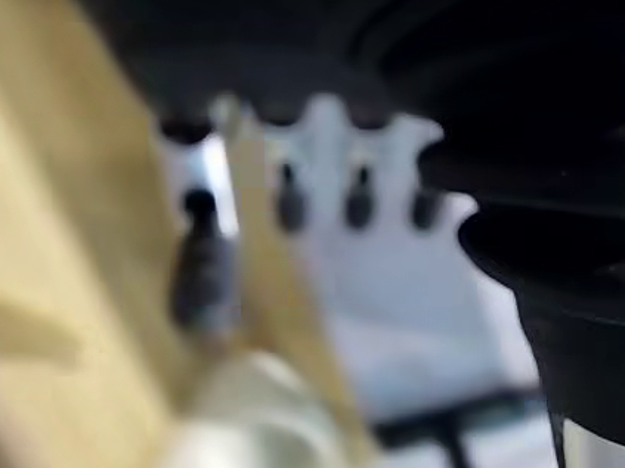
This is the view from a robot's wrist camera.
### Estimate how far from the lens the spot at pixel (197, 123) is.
12.1 centimeters

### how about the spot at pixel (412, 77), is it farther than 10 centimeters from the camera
nope

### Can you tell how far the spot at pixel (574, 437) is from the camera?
10.1 centimeters

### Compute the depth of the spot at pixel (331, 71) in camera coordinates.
9.3 centimeters

